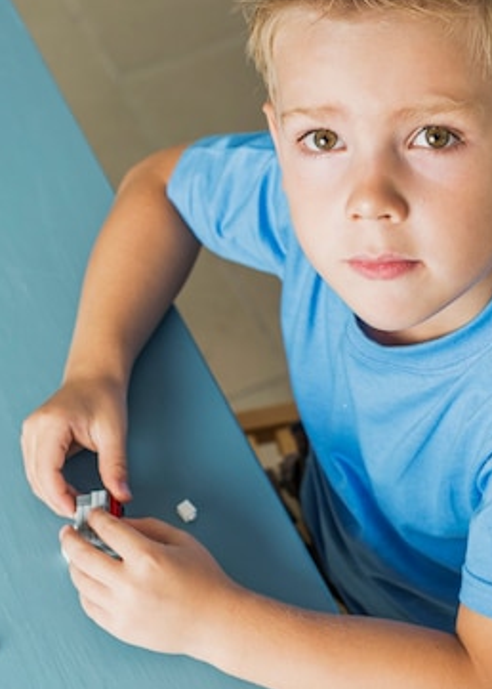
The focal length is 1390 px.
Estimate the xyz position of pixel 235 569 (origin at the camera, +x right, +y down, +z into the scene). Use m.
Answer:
(-0.01, 0.15, 0.95)

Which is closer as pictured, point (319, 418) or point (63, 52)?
point (319, 418)

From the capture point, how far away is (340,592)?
4.14 feet

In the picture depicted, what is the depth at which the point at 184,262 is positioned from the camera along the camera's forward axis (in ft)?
3.88

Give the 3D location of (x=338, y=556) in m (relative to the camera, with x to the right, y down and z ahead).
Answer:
(0.08, 0.19, 1.24)

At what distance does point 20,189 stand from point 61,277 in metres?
0.09

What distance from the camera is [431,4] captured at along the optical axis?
34.0 inches

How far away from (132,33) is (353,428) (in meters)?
1.48

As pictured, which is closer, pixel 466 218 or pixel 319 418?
pixel 466 218

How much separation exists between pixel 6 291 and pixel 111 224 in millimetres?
99

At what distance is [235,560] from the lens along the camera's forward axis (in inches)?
37.7

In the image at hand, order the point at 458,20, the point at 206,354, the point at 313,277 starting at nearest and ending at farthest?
the point at 458,20 → the point at 313,277 → the point at 206,354

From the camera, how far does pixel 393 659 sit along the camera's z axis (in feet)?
2.97

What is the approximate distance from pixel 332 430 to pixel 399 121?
36 cm

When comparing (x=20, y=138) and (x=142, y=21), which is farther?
(x=142, y=21)

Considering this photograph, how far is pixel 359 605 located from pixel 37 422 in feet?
1.30

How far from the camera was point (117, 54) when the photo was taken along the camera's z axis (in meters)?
2.41

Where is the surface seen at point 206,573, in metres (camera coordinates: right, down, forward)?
(-0.03, 0.15, 0.91)

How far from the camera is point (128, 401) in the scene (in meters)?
1.05

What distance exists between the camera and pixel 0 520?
964 mm

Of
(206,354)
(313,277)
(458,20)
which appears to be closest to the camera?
(458,20)

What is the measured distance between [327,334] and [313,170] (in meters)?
0.22

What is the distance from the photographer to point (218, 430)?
39.9 inches
